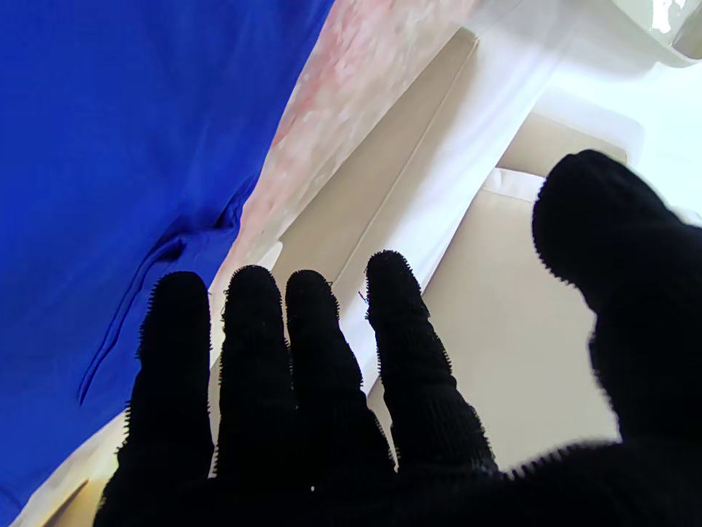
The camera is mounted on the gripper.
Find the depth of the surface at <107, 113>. ~16.4 cm
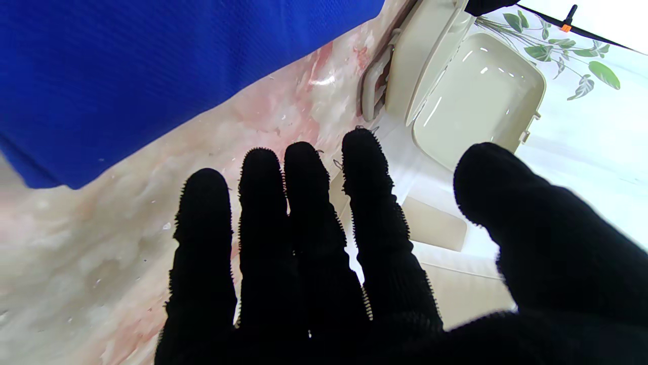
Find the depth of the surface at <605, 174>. ~57.0 cm
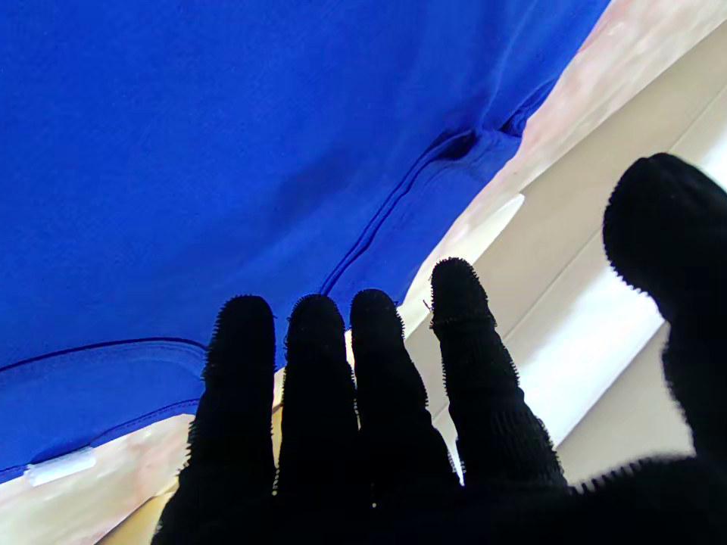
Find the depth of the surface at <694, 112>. ~35.5 cm
